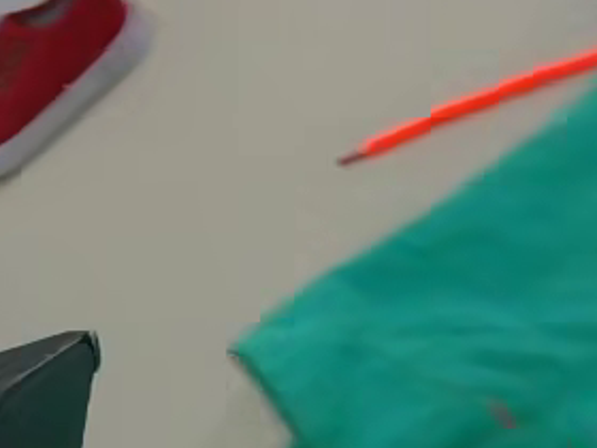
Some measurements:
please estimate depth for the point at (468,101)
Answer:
33.8 centimetres.
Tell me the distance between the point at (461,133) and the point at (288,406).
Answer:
14.4 centimetres.
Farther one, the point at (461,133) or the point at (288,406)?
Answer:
The point at (461,133).
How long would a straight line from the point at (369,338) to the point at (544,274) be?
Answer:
5.5 centimetres.
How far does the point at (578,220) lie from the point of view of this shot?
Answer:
25.3 centimetres.
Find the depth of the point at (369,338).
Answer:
24.5 centimetres.
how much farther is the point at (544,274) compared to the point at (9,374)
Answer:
16.8 centimetres.
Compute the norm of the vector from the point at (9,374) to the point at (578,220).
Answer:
20.8 centimetres.
